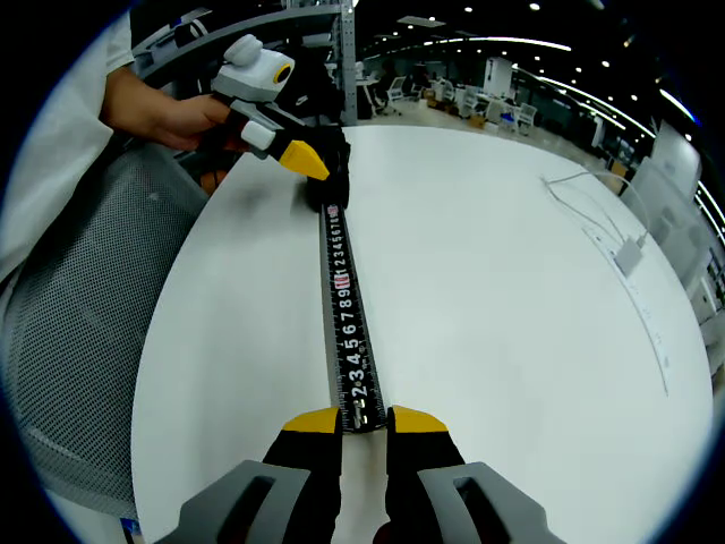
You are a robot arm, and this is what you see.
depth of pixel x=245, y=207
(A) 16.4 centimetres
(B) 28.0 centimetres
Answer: (B)
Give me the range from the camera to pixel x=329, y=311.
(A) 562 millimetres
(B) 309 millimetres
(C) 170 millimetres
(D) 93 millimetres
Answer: (C)
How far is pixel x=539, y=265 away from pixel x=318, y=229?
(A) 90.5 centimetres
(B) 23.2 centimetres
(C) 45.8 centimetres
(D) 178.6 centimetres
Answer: (B)
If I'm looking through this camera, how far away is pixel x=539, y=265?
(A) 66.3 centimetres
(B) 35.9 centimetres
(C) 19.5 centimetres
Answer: (C)
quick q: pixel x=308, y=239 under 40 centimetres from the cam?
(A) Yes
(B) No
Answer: (A)
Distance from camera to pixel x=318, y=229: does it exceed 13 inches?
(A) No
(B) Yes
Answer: (A)
